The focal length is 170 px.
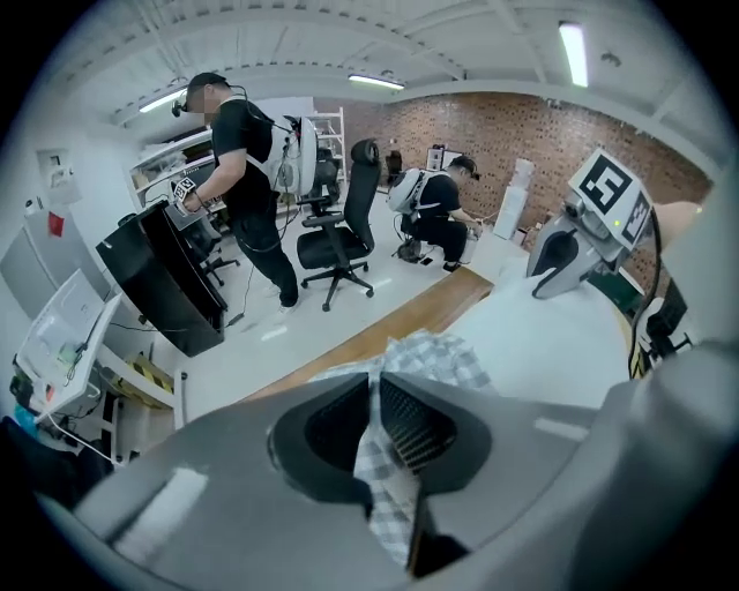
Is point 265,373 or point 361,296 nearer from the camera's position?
point 265,373

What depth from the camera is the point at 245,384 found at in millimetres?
846

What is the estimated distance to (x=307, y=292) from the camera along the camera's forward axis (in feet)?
4.69

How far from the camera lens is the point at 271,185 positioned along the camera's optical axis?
2.496 ft

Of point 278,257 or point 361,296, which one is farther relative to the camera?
point 361,296

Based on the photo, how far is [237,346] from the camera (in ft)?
3.35

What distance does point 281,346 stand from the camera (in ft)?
3.48

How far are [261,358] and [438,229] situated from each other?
64.03 inches

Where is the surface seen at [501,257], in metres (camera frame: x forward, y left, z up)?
(1.886, -1.508, 0.382)

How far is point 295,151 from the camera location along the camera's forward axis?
0.70 meters

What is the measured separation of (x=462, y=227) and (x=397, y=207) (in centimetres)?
56.6

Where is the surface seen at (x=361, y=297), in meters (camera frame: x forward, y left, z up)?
(1.400, 0.130, -0.064)

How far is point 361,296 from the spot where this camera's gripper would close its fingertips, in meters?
1.30

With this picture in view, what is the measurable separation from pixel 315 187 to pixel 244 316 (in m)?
1.83

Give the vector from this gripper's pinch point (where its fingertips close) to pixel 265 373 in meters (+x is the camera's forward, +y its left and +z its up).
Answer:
(0.808, 0.707, -0.468)

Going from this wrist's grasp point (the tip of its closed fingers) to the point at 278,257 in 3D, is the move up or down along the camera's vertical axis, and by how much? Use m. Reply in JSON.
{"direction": "up", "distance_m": 0.249}

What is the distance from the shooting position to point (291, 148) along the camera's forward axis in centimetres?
68.4

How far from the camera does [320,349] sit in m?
1.07

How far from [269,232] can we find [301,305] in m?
0.64

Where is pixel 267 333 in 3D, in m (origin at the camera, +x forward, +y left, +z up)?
(1.130, 0.801, -0.317)

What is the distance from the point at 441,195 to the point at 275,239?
1176mm

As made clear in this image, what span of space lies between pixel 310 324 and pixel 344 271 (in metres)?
0.51

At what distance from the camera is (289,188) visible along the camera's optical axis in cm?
79.6
